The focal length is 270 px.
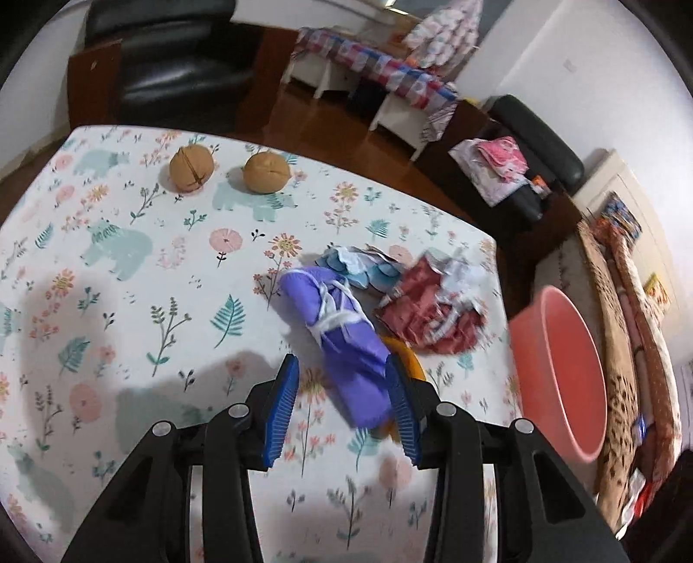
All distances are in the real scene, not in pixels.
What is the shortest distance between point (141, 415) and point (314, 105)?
1938 millimetres

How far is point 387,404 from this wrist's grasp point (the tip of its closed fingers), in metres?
0.035

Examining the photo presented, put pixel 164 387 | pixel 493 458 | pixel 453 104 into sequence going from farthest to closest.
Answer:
pixel 453 104
pixel 164 387
pixel 493 458

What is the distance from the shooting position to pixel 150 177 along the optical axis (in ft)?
0.528

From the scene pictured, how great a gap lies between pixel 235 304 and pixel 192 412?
67 mm

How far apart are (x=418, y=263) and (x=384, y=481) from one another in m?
0.137

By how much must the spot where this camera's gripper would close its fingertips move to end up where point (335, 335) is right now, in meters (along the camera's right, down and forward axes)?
(-0.005, -0.013, 0.007)

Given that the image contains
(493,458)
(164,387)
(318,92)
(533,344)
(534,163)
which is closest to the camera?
(493,458)

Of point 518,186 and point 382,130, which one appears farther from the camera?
point 382,130

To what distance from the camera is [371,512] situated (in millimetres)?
113

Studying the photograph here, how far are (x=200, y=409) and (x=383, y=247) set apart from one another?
0.582 ft

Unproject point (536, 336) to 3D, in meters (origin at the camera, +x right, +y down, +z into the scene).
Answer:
(0.179, 0.040, 0.201)

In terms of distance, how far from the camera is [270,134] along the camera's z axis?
110.7 centimetres

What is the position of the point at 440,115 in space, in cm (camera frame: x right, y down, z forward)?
(52.3, -97.4, 115.7)

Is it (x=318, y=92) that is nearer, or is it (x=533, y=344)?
(x=533, y=344)

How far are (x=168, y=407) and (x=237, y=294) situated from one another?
0.254ft

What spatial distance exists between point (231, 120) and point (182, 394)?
3.844 ft

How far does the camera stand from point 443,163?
4.305ft

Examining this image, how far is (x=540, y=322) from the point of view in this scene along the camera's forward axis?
20.3 centimetres

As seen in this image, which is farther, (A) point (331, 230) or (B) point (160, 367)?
(A) point (331, 230)

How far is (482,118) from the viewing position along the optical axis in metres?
1.035

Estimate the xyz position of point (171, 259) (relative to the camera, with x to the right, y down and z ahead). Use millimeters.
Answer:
(-109, -22, 142)

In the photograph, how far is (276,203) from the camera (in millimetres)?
197

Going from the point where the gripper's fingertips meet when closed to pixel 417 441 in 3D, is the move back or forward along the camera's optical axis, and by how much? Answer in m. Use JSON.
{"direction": "back", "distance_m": 0.062}

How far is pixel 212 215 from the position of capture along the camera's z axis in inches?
6.64

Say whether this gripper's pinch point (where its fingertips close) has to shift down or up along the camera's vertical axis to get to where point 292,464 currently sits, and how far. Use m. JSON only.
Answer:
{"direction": "down", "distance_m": 0.053}

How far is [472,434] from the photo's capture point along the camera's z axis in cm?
6.3
